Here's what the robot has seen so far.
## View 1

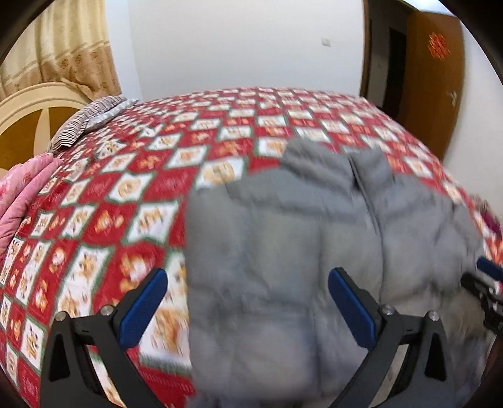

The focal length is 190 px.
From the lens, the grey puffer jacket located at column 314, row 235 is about 0.18 m away.
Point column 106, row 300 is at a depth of 0.18 m.
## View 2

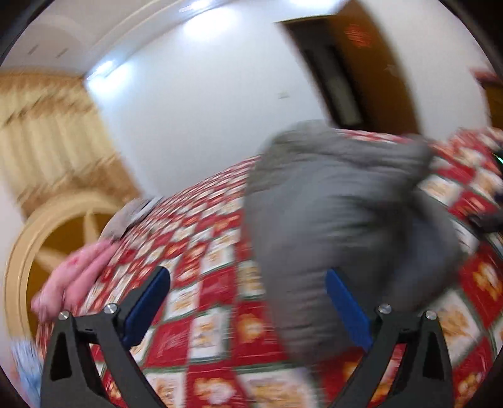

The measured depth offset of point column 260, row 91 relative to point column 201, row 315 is 1.72 m.
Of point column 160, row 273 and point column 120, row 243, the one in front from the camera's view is point column 160, row 273.
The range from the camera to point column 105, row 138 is 1.57 m.
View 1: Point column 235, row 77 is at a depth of 1.59 m.
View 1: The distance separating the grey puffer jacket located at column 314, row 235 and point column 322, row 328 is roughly 0.09 m.
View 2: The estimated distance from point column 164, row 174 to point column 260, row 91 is 1.65 m.
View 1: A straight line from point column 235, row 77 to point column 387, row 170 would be 1.90 m long.
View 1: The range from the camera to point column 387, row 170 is 0.26 m.
